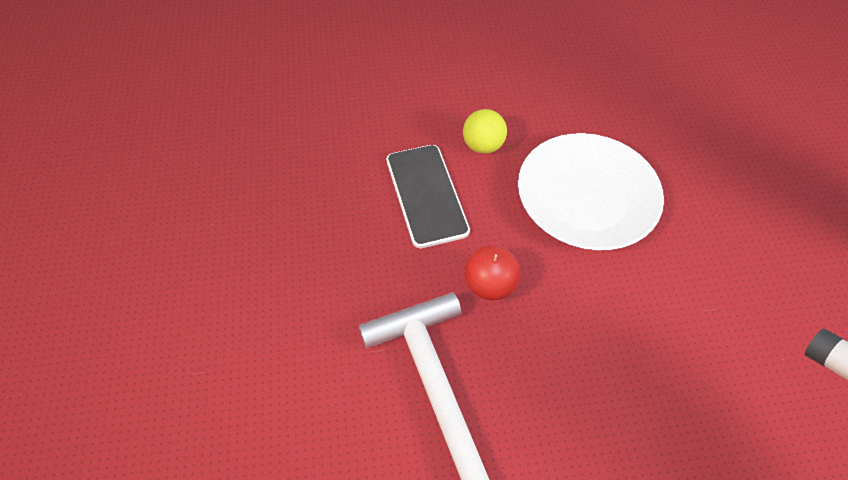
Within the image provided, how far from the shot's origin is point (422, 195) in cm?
76.2

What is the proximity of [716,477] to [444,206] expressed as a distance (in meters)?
0.410

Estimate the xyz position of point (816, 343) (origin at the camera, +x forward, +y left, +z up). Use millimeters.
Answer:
(541, -349, -92)

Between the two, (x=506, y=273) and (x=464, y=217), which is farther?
(x=464, y=217)

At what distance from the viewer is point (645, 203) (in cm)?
75.0

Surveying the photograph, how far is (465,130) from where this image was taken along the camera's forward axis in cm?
77.9

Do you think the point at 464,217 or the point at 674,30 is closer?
the point at 464,217

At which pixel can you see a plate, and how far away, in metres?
[591,191], 0.772 metres

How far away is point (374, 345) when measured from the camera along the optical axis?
25.81 inches

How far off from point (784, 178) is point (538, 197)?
0.327 meters

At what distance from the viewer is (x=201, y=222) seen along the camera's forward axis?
0.749m

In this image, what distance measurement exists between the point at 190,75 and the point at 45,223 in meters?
0.286

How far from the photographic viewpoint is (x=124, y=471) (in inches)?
23.49

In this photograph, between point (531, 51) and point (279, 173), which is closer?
point (279, 173)

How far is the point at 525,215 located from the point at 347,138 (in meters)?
0.261

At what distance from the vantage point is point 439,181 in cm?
77.4

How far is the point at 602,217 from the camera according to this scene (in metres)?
0.751

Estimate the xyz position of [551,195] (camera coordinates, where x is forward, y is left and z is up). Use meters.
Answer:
(0.768, -0.161, 0.056)

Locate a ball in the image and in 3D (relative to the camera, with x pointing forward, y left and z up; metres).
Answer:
(484, 131), at (0.763, -0.076, 0.136)
